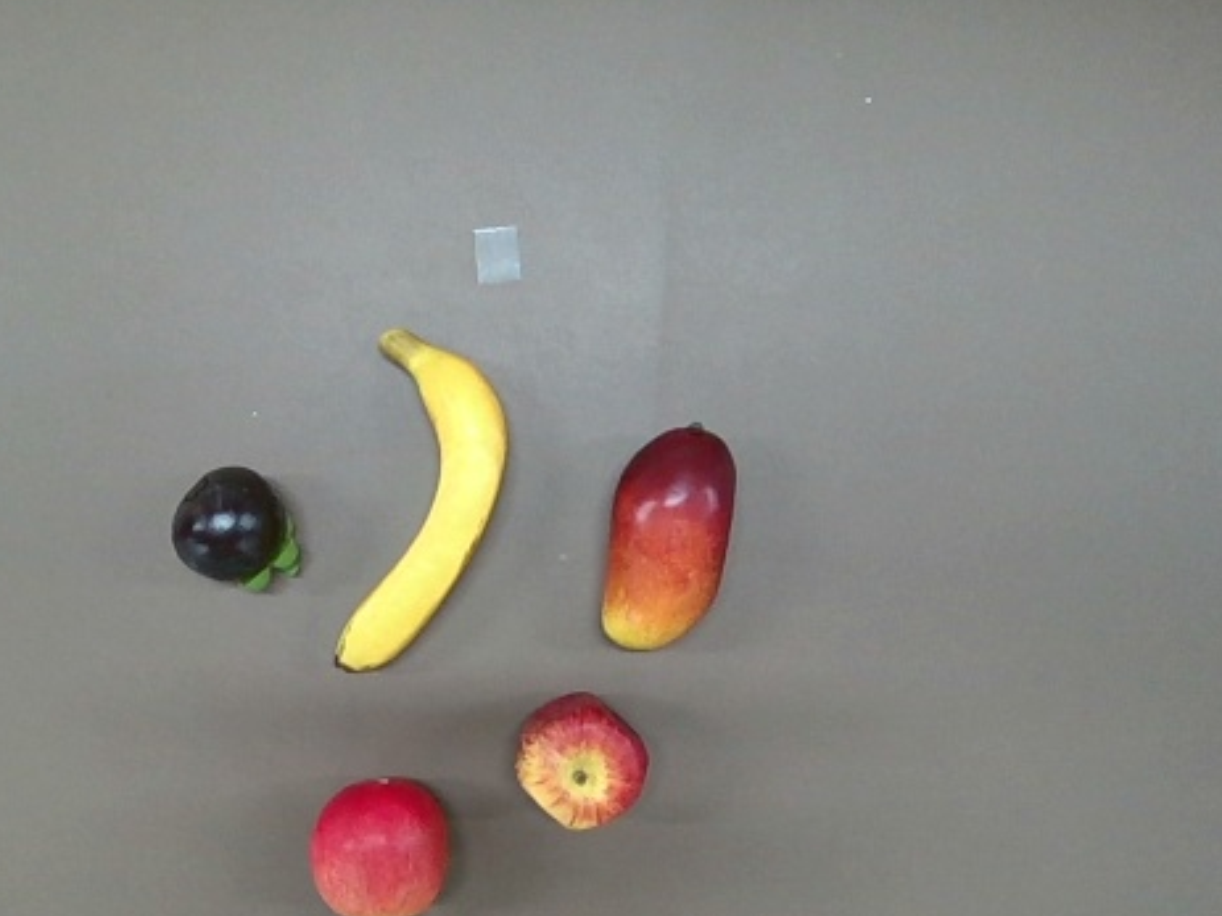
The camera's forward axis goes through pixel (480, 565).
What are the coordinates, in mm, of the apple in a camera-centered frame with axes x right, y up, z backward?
[51, -102, -532]
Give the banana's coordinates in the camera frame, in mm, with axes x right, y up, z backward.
[-19, 32, -548]
